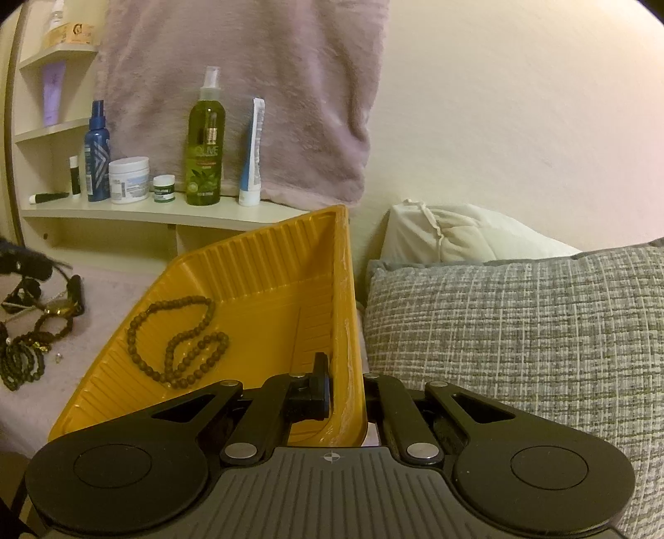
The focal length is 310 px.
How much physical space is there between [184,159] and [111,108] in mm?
154

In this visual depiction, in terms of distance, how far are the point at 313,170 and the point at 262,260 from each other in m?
0.152

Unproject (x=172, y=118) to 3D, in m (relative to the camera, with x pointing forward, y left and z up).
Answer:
(0.337, 0.213, 0.219)

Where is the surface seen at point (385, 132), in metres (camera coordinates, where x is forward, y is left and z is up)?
(0.393, -0.070, 0.208)

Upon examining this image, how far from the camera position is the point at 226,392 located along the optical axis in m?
0.080

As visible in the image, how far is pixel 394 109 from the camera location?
376 millimetres

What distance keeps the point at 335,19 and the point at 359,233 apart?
12.12 inches

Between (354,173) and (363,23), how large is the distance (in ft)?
0.648

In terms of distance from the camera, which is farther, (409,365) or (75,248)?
(75,248)

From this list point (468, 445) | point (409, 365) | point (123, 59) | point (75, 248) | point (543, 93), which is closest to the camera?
point (468, 445)

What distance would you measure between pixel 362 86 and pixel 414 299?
253 millimetres

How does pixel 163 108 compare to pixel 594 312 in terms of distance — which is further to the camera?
pixel 163 108

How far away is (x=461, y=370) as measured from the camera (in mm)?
224

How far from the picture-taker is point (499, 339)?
0.218 m

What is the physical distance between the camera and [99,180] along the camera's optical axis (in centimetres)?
33.4

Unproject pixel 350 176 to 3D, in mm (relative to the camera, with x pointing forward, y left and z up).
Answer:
(382, -20, 136)

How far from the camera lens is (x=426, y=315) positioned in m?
0.274

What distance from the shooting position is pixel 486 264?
0.980 feet

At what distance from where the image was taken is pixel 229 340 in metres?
0.268

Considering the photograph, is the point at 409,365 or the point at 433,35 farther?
the point at 433,35

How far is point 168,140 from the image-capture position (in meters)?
0.352

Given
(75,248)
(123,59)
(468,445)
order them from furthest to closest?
1. (75,248)
2. (123,59)
3. (468,445)

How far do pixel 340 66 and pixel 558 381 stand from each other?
383 millimetres
